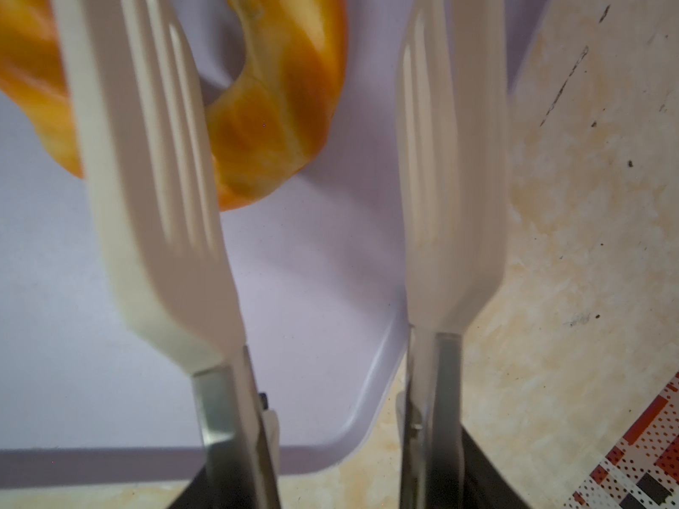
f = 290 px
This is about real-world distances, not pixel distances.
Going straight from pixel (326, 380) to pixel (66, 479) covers 0.12 m.
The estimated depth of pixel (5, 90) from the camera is 0.07 m.
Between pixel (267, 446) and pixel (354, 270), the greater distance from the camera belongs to pixel (354, 270).
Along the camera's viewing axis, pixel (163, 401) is 0.14 m out.
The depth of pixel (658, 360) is 0.28 m.
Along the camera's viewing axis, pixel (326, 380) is 0.16 m out.
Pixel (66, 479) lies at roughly 0.13 m from the camera.
